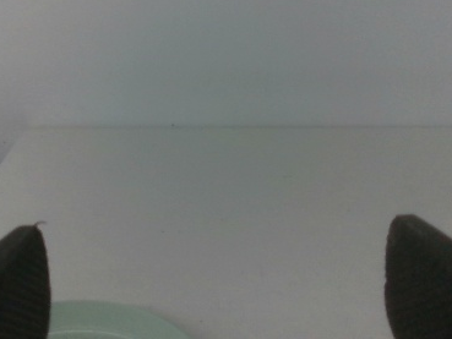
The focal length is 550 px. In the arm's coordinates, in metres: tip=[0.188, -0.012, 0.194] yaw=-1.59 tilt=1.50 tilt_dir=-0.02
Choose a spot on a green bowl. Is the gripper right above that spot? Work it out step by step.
Green bowl: pixel (83, 320)
Spot straight below the gripper: below the picture
Error right in the picture ≈ -0.075 m
Error up in the picture ≈ 0.183 m
Picture right, in the arm's axes = (cos(yaw), sin(yaw)) = (cos(-1.59), sin(-1.59)) = (-0.019, -1.000)
Picture up, in the arm's axes = (-sin(yaw), cos(yaw)) = (1.000, -0.019)
Move = error right * picture right + error up * picture up = -0.075 * (-0.019, -1.000) + 0.183 * (1.000, -0.019) = (0.184, 0.072) m
Target = tip + move = (0.188, -0.012) + (0.184, 0.072) = (0.372, 0.060) m
Length of the move = sqrt(0.184^2 + 0.072^2) = 0.198 m
Lined up (within 0.02 m)? 0.198 >= 0.02, so no
